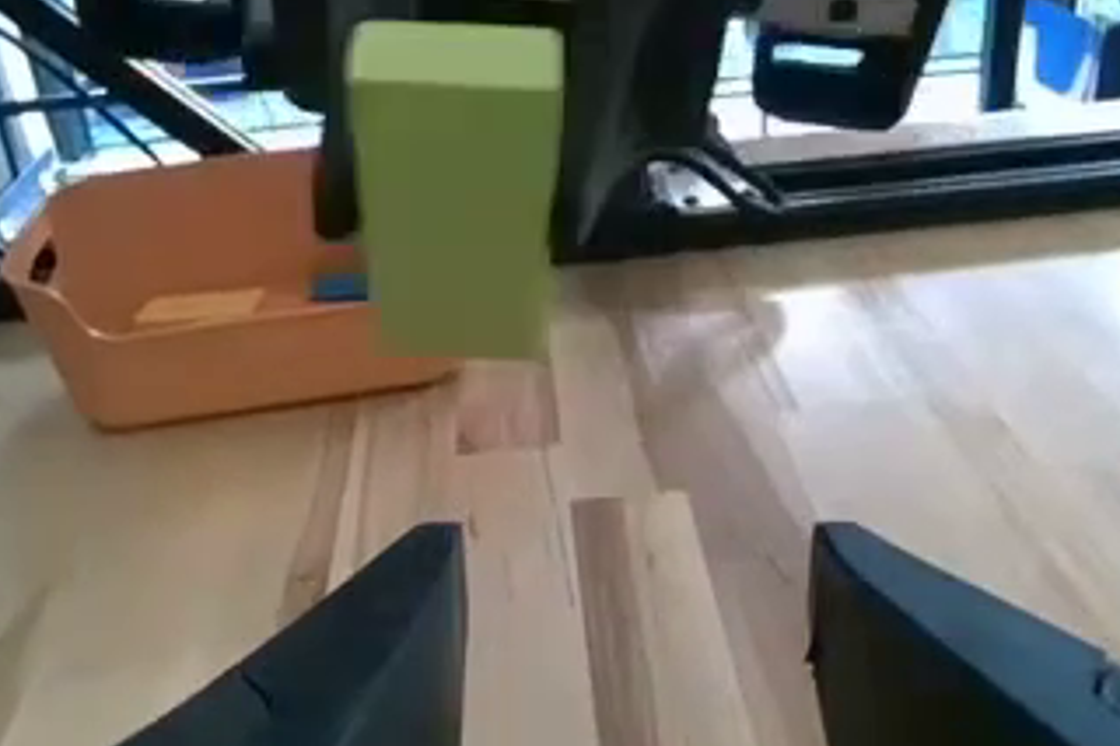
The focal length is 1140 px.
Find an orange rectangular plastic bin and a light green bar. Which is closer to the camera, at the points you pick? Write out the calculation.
Orange rectangular plastic bin: pixel (138, 236), depth ≈ 56.6 cm
Light green bar: pixel (456, 85), depth ≈ 15.1 cm
Compare the depths: 15.1 < 56.6
Answer: light green bar
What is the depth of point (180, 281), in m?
0.58
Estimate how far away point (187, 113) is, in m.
0.58
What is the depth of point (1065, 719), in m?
0.07
